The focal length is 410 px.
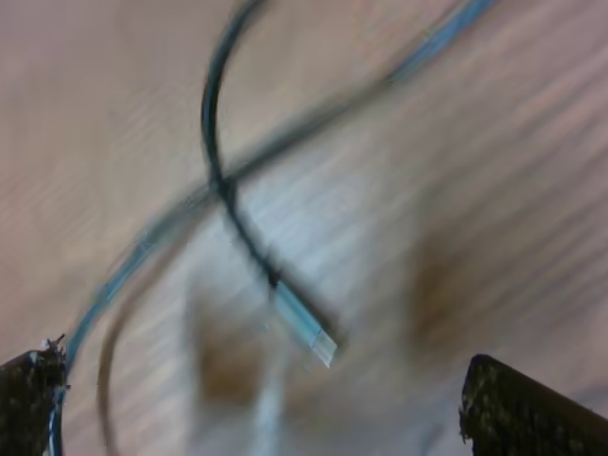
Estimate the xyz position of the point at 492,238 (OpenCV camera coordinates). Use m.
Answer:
(0.059, 0.003, 0.136)

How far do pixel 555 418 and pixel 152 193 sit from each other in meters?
0.137

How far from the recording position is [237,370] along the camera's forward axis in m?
0.145

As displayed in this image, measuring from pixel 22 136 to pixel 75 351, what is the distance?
94 mm

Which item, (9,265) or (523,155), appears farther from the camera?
(9,265)

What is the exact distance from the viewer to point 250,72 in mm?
152

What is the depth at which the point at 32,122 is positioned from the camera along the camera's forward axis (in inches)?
6.48

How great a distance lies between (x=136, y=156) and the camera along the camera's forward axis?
0.512 ft

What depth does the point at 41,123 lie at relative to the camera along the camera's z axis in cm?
16.4

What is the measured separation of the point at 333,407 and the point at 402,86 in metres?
0.111

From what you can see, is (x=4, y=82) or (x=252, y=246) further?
(x=4, y=82)

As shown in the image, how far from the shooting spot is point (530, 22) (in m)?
0.139

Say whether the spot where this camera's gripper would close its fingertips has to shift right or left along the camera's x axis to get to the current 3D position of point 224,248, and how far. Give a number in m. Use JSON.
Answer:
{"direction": "left", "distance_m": 0.020}

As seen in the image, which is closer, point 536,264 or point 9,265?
point 536,264

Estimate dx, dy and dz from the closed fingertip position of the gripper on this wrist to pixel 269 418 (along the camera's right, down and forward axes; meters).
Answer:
(-0.003, 0.032, 0.048)

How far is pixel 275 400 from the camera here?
0.142m

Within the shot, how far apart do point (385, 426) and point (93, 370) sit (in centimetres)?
11.0

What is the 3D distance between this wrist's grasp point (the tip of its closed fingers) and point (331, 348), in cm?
5.0

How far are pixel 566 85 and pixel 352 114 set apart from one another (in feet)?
0.217

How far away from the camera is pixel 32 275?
0.524ft

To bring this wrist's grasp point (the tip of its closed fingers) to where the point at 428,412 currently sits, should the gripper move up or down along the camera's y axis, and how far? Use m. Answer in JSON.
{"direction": "down", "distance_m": 0.025}

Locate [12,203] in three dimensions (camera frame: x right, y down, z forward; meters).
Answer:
(-0.124, -0.011, 0.163)

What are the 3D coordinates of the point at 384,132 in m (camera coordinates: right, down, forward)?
(0.027, -0.033, 0.143)

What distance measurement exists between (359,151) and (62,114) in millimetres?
123

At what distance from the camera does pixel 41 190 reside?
16.2 cm
